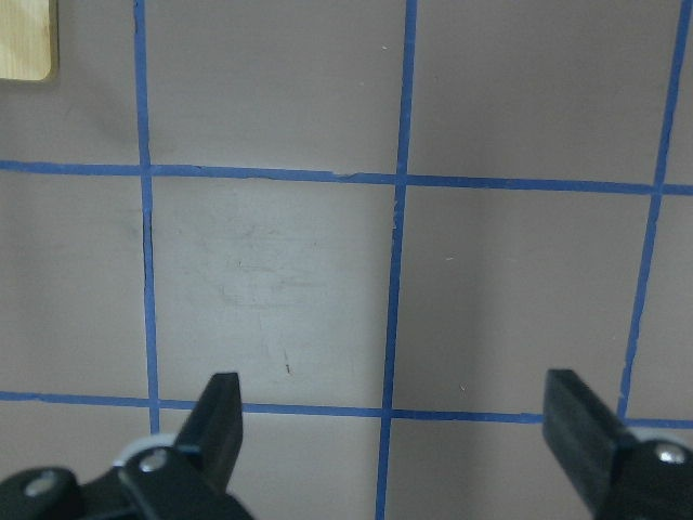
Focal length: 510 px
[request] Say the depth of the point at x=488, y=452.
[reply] 525 millimetres
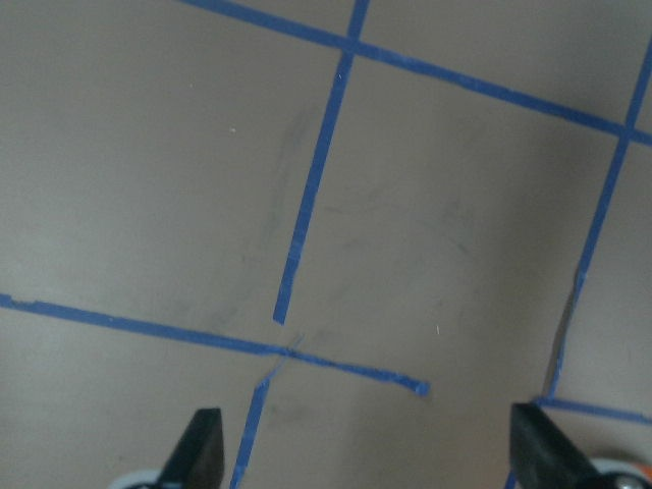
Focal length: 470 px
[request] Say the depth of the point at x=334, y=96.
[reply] 344 millimetres
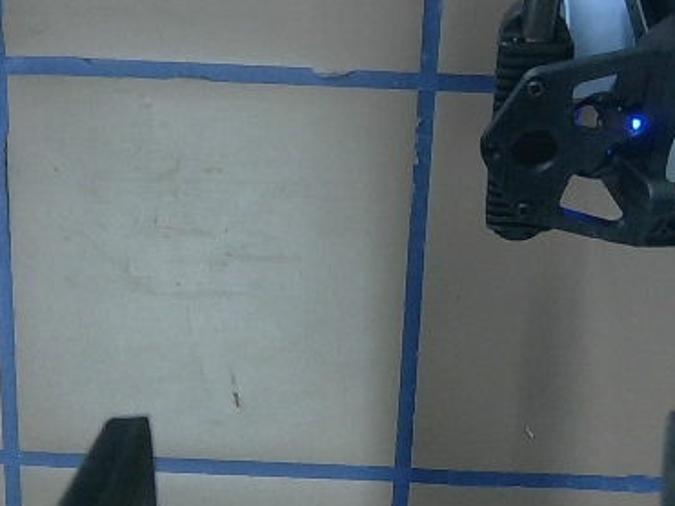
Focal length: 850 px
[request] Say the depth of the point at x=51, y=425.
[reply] 518 millimetres
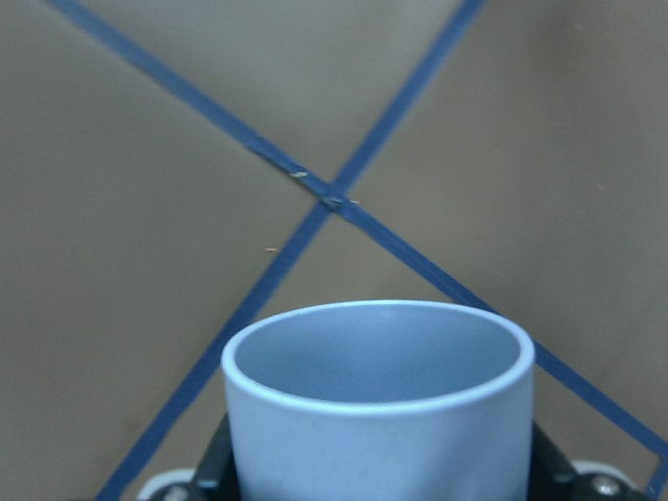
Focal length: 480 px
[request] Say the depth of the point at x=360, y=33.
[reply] 267 millimetres
